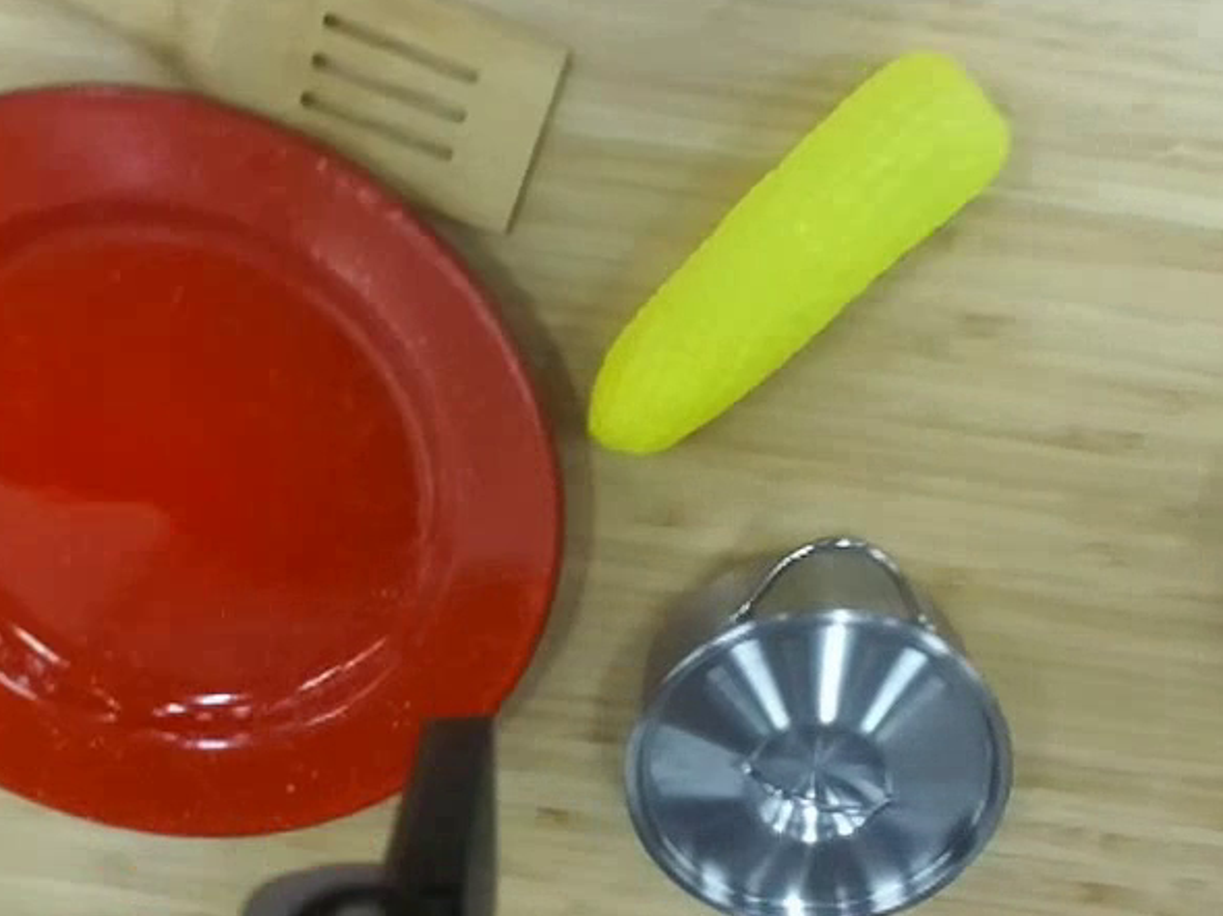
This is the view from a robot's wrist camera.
Operator: Determine the physical width of the lid at (819,771).
Robot: Approx. 122 millimetres.
Operator: How far from the camera would you say the lid at (819,771) is?
Robot: Approx. 476 millimetres.
